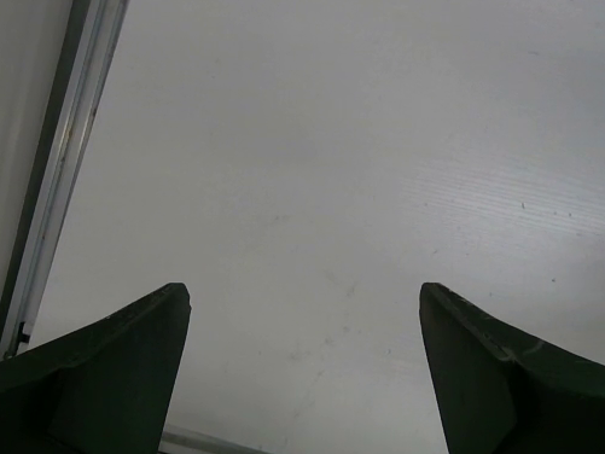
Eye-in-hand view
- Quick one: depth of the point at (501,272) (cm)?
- 42.2 cm
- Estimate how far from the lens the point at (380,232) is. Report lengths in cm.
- 43.4 cm
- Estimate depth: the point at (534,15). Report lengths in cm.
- 44.6 cm
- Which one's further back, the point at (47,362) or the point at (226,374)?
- the point at (226,374)
